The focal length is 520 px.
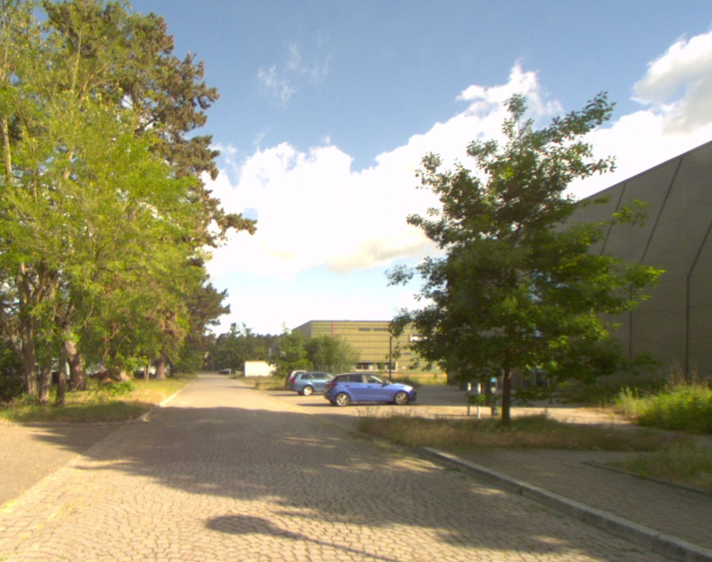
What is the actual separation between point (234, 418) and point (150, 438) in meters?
4.97

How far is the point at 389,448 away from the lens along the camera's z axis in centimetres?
1169

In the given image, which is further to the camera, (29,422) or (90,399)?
(90,399)

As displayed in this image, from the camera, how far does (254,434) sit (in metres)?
12.2

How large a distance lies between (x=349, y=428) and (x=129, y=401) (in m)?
9.77

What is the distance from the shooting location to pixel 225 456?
29.6ft

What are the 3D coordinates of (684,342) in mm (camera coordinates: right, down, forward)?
(12454, 2780, 25060)

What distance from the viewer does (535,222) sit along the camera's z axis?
12.9 metres

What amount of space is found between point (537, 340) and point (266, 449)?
219 inches

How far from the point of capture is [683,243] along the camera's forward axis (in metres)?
25.7

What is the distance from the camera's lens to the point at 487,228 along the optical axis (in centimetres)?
1259

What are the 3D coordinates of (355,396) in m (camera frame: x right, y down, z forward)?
(-0.14, 5.05, 23.12)

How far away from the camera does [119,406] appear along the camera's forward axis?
53.6 feet

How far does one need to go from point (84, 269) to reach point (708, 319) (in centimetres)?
2319

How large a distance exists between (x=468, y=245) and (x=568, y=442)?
421cm

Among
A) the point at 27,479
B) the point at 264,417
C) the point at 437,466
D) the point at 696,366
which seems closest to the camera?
the point at 27,479

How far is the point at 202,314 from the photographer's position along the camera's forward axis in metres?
46.1

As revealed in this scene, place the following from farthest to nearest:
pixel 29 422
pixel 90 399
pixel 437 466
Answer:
pixel 90 399 → pixel 29 422 → pixel 437 466

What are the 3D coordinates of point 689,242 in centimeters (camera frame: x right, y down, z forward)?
(1240, -111, 2551)

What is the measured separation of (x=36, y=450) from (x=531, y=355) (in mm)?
11152

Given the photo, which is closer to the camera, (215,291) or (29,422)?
(29,422)

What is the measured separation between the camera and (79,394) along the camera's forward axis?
2158 cm

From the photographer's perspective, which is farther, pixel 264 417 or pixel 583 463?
pixel 264 417
